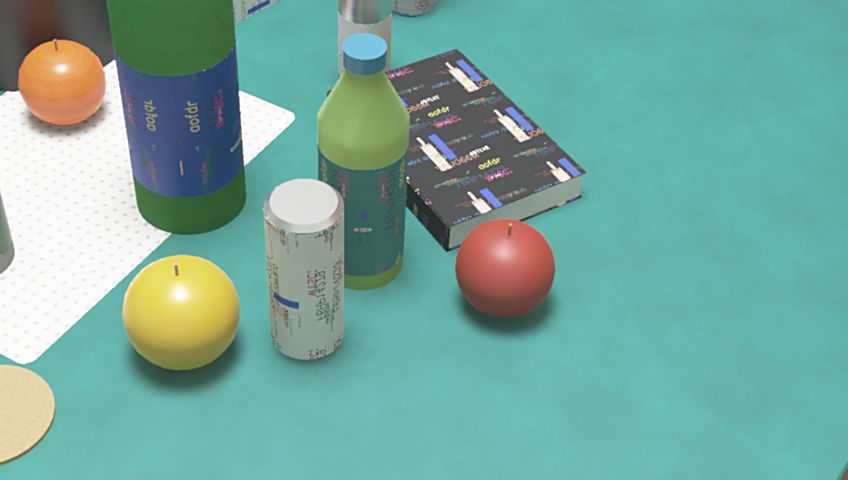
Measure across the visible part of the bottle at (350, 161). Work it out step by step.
Physical size ≈ 6.3 cm
Edge pixels: (318, 161), (407, 161)
Size in pixels = 407 - 318 = 89 px
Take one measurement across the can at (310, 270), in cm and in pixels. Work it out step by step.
Physical size ≈ 5.1 cm
Edge pixels: (267, 270), (343, 270)
Size in pixels = 343 - 267 = 76 px
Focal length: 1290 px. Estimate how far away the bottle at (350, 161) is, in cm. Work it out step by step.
Depth = focal length · physical size / size in pixels = 1290 · 6.3 / 89 = 91.3 cm
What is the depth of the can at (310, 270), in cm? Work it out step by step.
Depth = focal length · physical size / size in pixels = 1290 · 5.1 / 76 = 86.6 cm
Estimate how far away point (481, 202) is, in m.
1.018
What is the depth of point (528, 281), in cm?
92.5
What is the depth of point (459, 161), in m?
1.053
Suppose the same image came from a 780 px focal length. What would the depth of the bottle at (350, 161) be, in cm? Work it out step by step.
Depth = focal length · physical size / size in pixels = 780 · 6.3 / 89 = 55.2 cm
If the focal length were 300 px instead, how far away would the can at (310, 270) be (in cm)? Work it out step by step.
Depth = focal length · physical size / size in pixels = 300 · 5.1 / 76 = 20.1 cm
